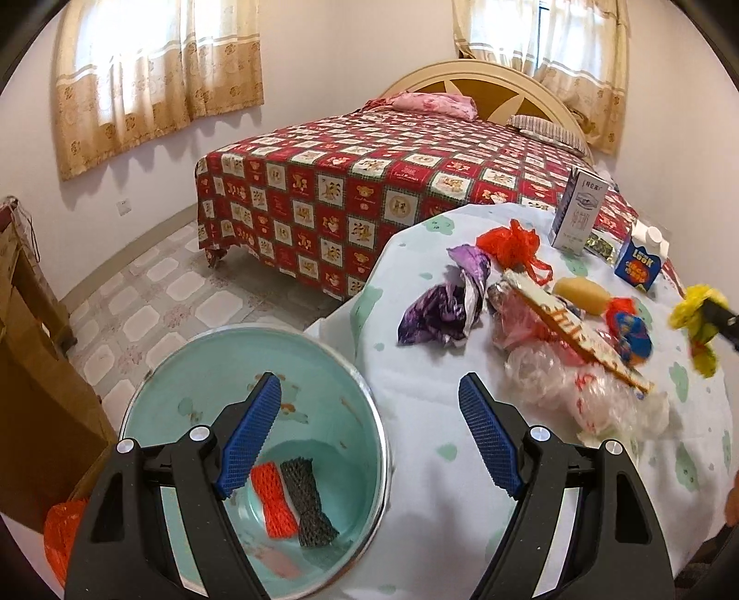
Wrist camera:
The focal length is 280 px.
From the viewpoint of this photo, the tall white carton at pixel x=577, y=213 is 32 cm away.
From the viewpoint, the bed at pixel x=347, y=194 is farther than the teal bin at pixel x=194, y=369 by approximately 44 cm.
Between the purple foil wrapper at pixel x=443, y=304 and the red plastic bag at pixel x=508, y=243, the more distant from the lens is the red plastic bag.
The actual distance between the bed at pixel x=347, y=194 and the long flat printed box at pixel x=577, y=336 is close to 62 cm.
The long flat printed box at pixel x=577, y=336 sits 16 cm from the camera.
The camera is separated from the bench at pixel x=439, y=415 by 17 cm.
